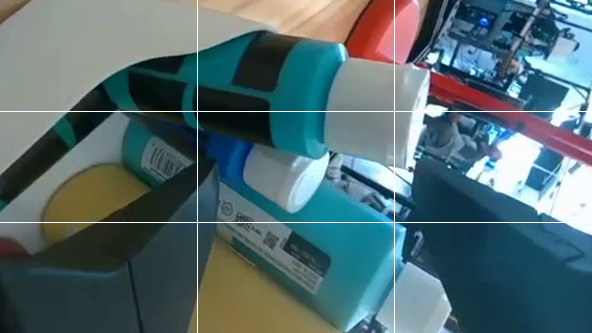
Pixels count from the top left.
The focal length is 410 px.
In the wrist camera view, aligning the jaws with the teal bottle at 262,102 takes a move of 0.7 in to the left and 1.0 in up.
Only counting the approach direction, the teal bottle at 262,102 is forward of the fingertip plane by 0.3 in.
